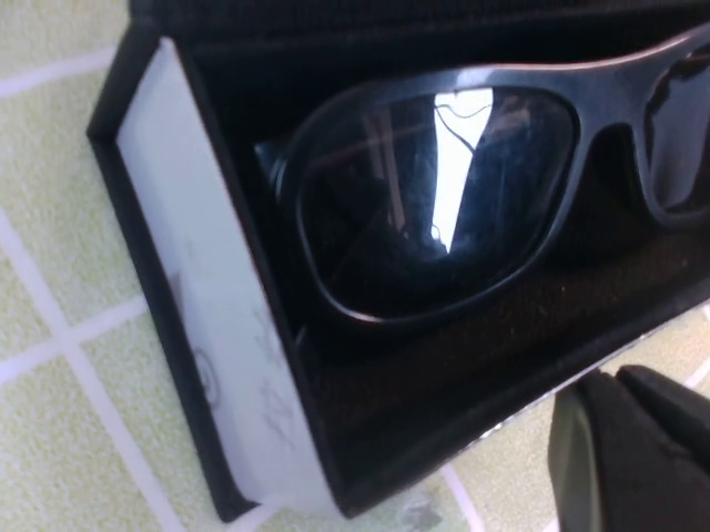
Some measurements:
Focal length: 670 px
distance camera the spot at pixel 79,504 Depth: 98 millimetres.
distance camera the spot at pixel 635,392 Depth: 100 millimetres.
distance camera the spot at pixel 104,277 Depth: 110 millimetres.
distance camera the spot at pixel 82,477 Depth: 99 millimetres.
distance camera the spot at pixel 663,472 Depth: 78 millimetres.
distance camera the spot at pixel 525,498 Depth: 121 millimetres.
